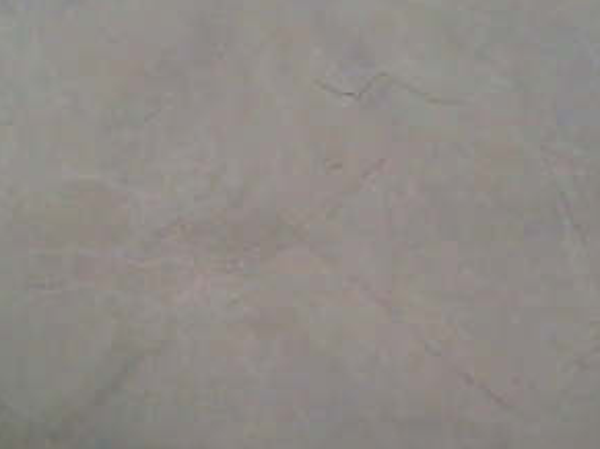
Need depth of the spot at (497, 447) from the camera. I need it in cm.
It's roughly 15 centimeters from the lens.
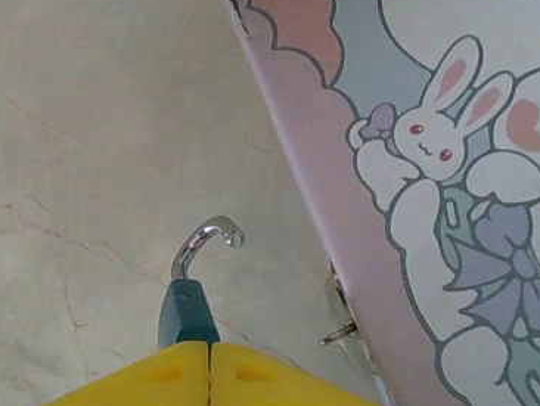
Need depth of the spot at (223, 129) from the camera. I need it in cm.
It's roughly 19 centimeters from the lens.
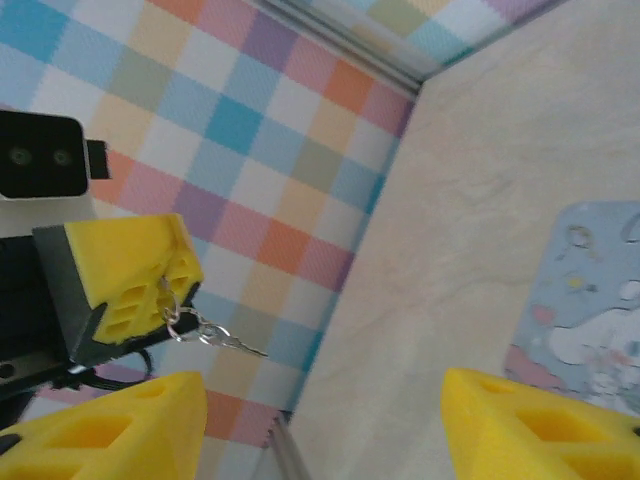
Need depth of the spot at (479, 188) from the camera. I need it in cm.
It's roughly 48 centimeters from the lens.
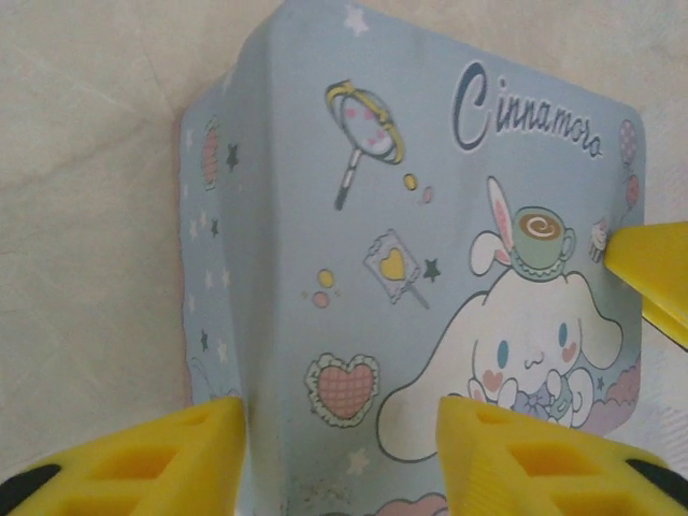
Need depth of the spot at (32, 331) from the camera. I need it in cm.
It's roughly 12 centimeters from the lens.
